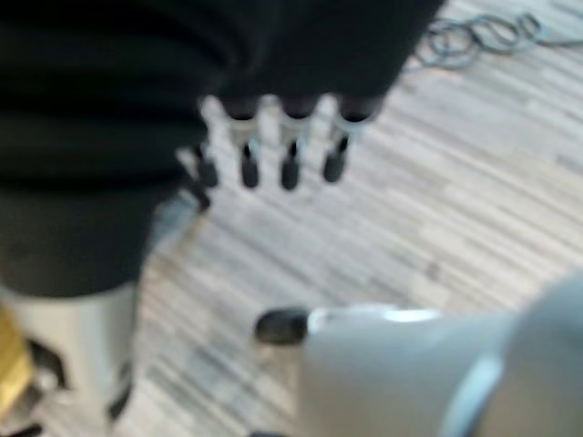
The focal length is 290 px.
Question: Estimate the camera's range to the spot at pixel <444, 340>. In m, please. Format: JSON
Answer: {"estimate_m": 0.121}

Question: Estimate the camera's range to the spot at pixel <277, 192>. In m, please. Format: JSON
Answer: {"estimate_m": 0.681}

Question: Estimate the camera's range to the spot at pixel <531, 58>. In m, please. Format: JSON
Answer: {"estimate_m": 0.791}

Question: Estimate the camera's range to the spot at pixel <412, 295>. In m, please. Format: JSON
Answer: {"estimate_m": 0.588}

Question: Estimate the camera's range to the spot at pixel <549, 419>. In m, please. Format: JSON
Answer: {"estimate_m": 0.079}

